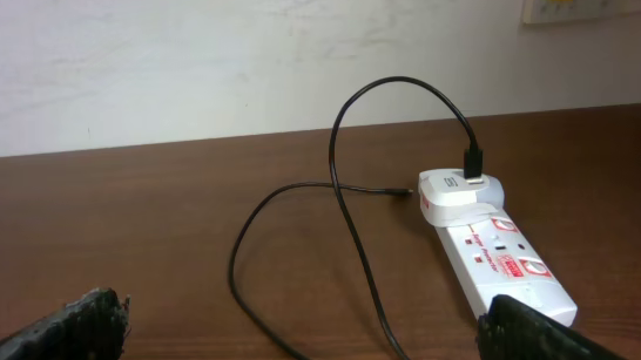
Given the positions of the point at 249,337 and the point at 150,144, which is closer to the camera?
the point at 249,337

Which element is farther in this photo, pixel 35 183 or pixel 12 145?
pixel 12 145

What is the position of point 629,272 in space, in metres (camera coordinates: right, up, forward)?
(0.258, -0.077, 0.327)

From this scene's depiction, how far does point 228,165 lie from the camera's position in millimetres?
544

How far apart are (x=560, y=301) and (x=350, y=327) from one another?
0.150 m

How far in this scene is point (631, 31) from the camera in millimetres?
579

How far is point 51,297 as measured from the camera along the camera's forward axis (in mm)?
339

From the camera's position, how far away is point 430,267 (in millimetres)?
345

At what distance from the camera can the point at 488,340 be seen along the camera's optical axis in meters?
0.095

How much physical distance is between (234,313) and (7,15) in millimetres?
547

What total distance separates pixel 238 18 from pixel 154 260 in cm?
35.8

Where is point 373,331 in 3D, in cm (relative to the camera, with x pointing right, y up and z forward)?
(4.0, -11.4, 29.2)

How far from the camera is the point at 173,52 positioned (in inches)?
21.92

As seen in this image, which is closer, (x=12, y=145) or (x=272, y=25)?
(x=272, y=25)

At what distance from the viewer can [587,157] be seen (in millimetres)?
499

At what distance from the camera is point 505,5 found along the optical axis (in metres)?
0.551

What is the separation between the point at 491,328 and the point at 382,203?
13.55 inches

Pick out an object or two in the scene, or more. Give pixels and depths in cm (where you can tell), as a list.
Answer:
- cable [332,163]
- strip [504,260]: 30.8 cm
